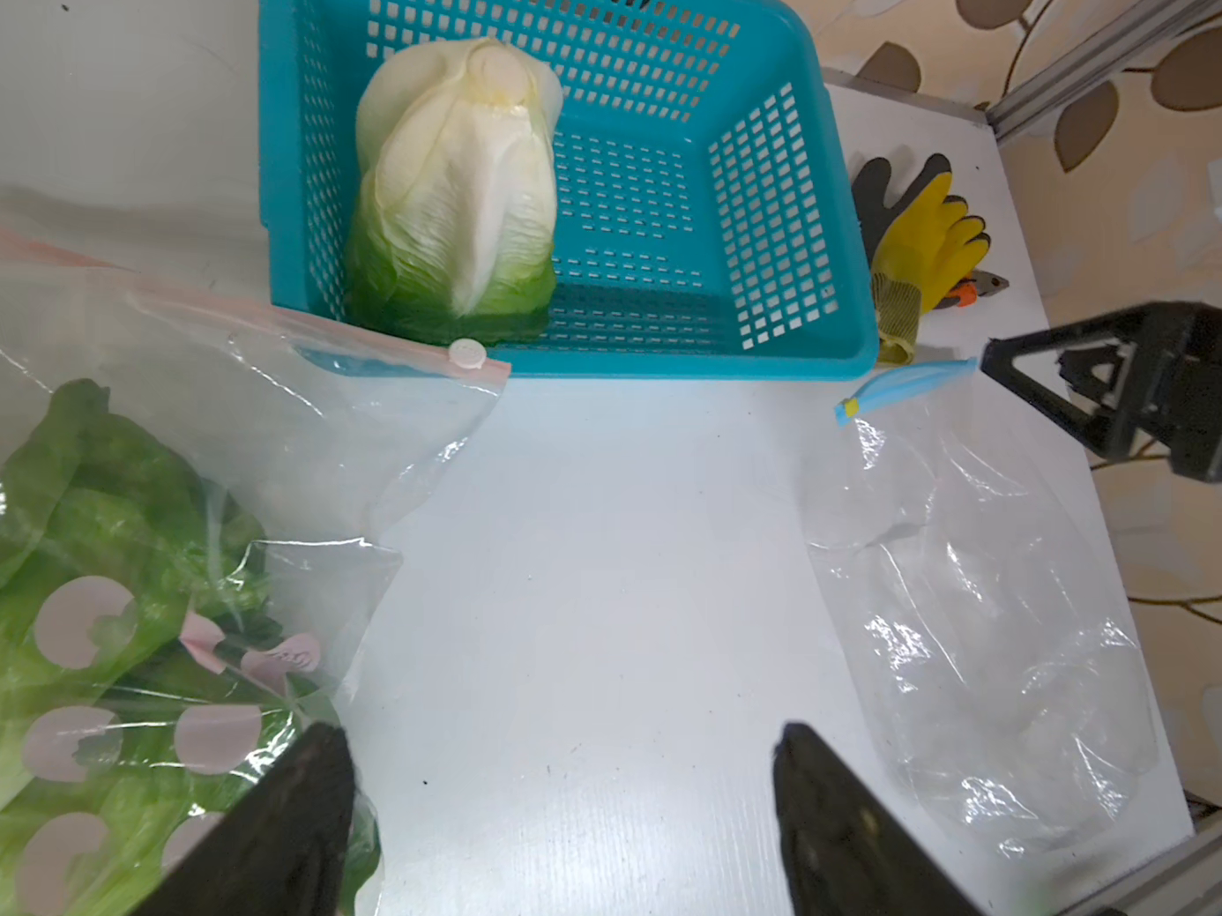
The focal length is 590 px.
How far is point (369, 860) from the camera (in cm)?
24.3
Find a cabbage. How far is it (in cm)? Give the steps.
Position in the image: (455, 217)
Edges: (360, 188), (556, 194)
Size in the image = sqrt((556 - 360)^2 + (194 - 188)^2) = 196 px
Real size: about 8.7 cm
Depth = focal length * real size / size in the image = 590 * 8.7 / 196 = 26.2 cm
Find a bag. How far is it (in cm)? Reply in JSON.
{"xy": [67, 639], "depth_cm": 18.6}
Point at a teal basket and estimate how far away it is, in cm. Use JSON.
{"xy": [708, 250], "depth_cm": 47.5}
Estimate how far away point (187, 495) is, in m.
0.220
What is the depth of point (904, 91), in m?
0.661
